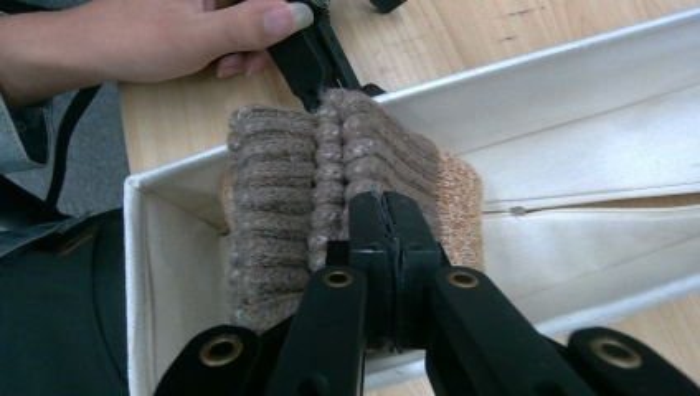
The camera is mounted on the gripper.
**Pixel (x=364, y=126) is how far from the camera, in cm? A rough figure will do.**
13 centimetres

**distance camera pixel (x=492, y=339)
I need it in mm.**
55 millimetres

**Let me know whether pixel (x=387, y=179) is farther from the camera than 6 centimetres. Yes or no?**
yes

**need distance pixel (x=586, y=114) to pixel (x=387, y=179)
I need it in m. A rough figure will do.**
0.19 metres

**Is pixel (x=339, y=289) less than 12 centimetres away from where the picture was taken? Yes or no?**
yes

